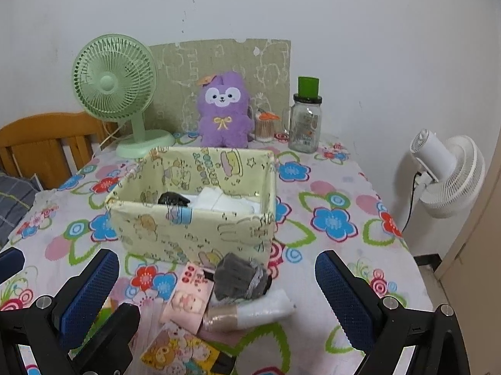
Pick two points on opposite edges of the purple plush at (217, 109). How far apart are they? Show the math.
True span ~ 12.7 cm
Opposite edges: (198, 110), (248, 109)
Span in the image = sqrt((248 - 198)**2 + (110 - 109)**2) = 50 px
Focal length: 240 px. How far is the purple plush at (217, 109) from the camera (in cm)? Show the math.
Depth = focal length * true span / span in the image = 240 * 12.7 / 50 = 61.0 cm
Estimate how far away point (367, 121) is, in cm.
61.3
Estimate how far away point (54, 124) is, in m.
0.735
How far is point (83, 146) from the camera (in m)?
0.771
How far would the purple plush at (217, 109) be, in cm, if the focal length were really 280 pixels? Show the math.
Depth = focal length * true span / span in the image = 280 * 12.7 / 50 = 71.1 cm
